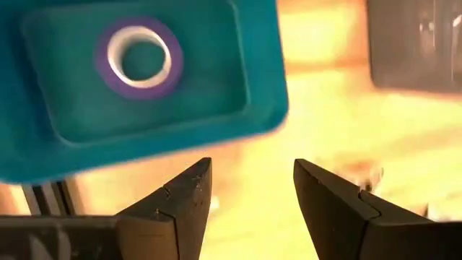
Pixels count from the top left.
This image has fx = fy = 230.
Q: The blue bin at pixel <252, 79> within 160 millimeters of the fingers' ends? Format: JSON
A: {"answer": true}
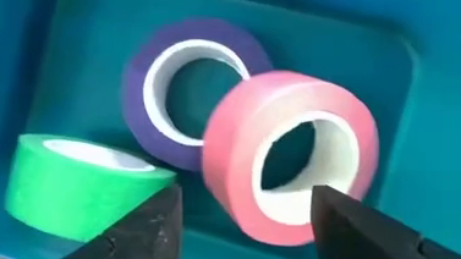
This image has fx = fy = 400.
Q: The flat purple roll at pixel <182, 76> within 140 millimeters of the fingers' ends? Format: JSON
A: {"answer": true}
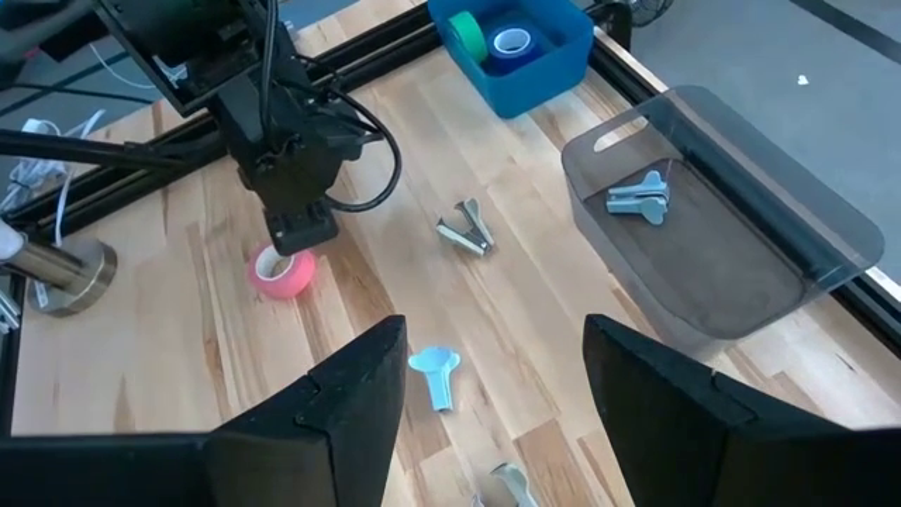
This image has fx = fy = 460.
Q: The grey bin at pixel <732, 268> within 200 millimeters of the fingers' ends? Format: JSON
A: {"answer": false}
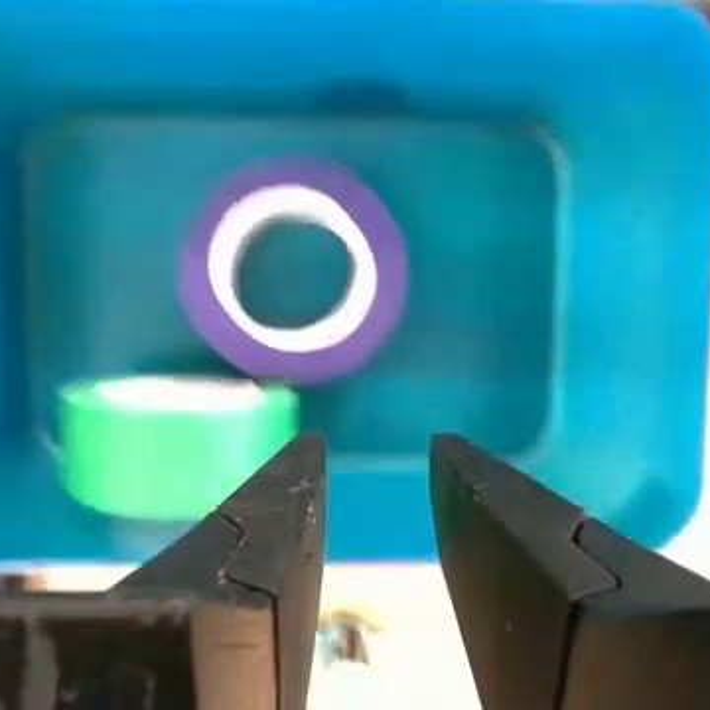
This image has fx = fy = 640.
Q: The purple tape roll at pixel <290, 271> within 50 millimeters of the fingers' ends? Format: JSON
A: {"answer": false}
